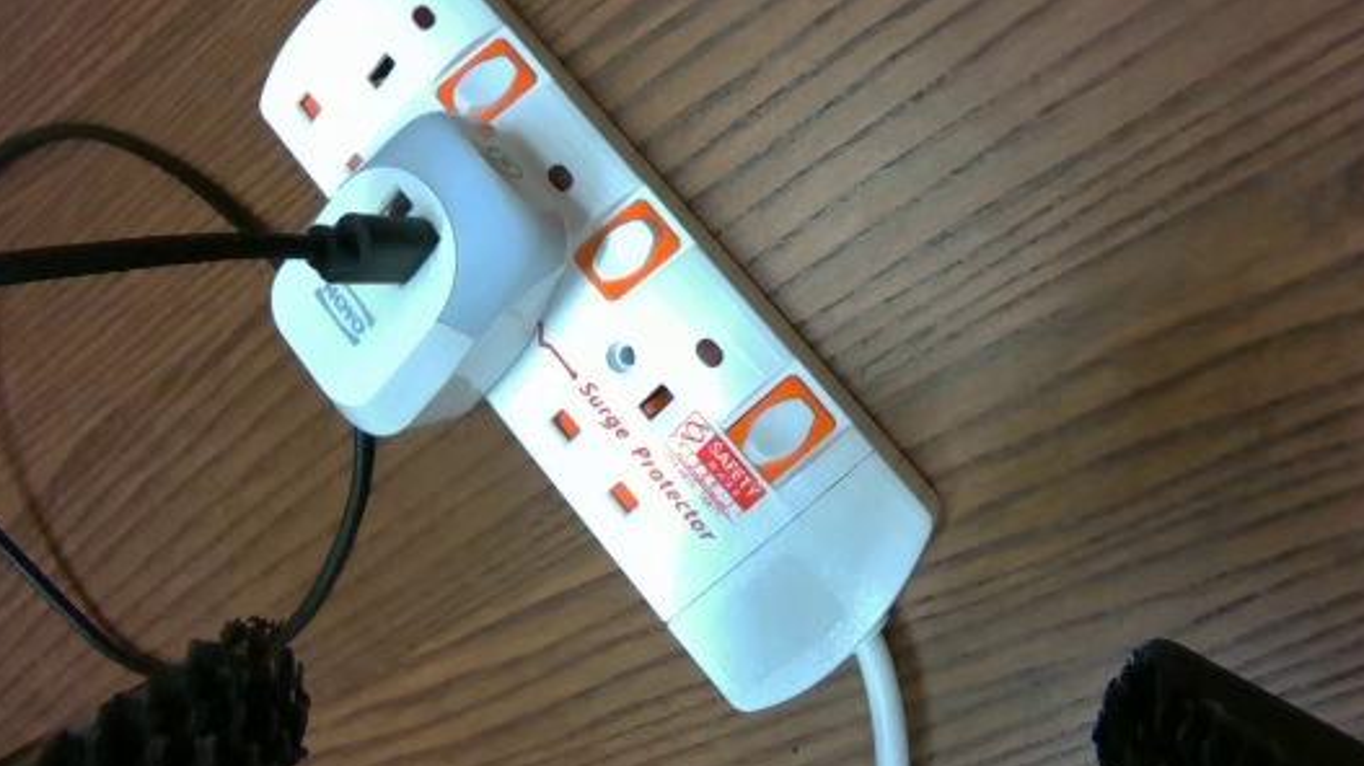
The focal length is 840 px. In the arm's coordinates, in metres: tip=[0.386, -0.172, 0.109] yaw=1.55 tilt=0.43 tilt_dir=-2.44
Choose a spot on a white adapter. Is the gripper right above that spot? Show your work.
White adapter: at (407, 288)
Going straight down, the gripper lands at: (848, 489)
Offset right in the picture ≈ -0.086 m
Offset up in the picture ≈ 0.043 m
Picture right, in the arm's axes = (cos(yaw), sin(yaw)) = (cos(1.55), sin(1.55)) = (0.021, 1.000)
Picture up, in the arm's axes = (-sin(yaw), cos(yaw)) = (-1.000, 0.021)
Move = offset right × picture right + offset up × picture up = -0.086 × (0.021, 1.000) + 0.043 × (-1.000, 0.021) = (-0.045, -0.085) m
New position = tip + move = (0.386, -0.172) + (-0.045, -0.085) = (0.341, -0.257) m
Length of the move = √((-0.045)² + (-0.085)²) = 0.096 m
Lined up (within 0.02 m)? 0.096 ≥ 0.02, so no
